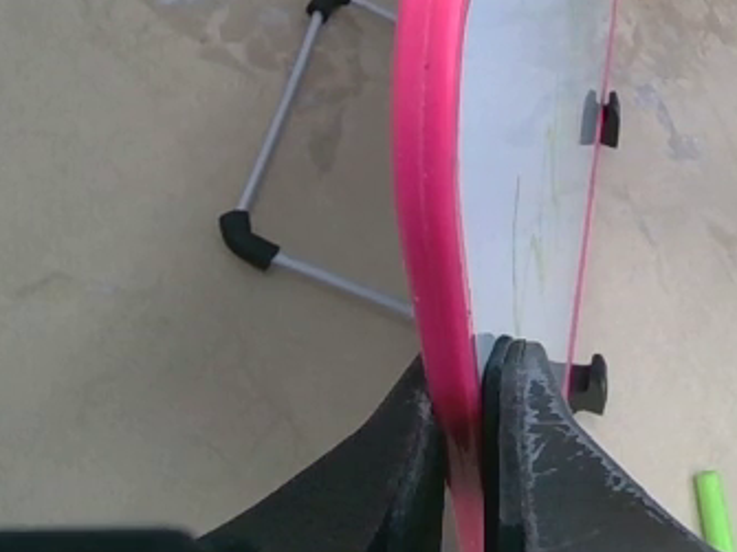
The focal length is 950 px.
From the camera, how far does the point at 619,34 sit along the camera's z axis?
559 mm

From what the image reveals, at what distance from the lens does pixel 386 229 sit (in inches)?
15.98

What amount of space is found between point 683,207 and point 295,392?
27.4cm

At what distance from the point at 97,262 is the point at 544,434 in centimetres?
25.9

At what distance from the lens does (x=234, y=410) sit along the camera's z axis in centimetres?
34.1

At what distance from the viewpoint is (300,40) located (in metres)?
0.425

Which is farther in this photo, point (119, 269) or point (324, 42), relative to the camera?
point (324, 42)

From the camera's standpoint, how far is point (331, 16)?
0.442 m

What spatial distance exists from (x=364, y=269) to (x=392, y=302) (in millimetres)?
18

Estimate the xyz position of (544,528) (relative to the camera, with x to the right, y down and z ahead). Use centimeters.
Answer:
(1.5, 2.1, 8.1)

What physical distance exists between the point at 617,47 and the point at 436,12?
0.501m

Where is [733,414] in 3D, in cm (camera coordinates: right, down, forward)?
(18.8, 7.2, 46.8)

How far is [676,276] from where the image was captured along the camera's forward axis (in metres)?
0.490

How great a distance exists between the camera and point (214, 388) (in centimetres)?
34.0

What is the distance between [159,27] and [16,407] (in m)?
0.163

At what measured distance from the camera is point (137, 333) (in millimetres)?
336

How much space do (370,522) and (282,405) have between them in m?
0.268

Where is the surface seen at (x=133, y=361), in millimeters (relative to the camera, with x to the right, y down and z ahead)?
(-75, 27, 331)

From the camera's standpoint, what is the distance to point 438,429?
0.373 ft
